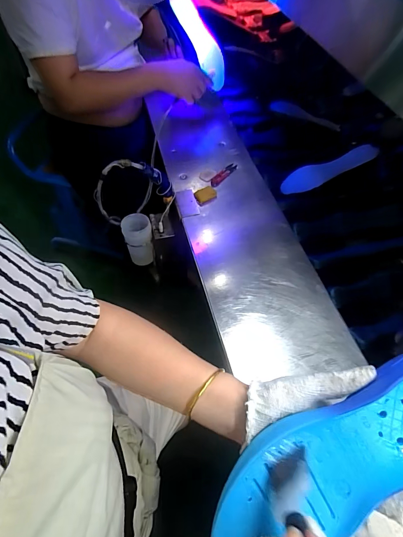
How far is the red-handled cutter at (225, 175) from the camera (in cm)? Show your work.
Edge pixels: (211, 186), (236, 164)
Actual size across the line of sight ≈ 8.7 cm
Apparent size = √((236 − 211)² + (186 − 164)²) = 33 px
Focal length ≈ 310 px
Depth = focal length × actual size / apparent size = 310 × 8.7 / 33 = 81.7 cm
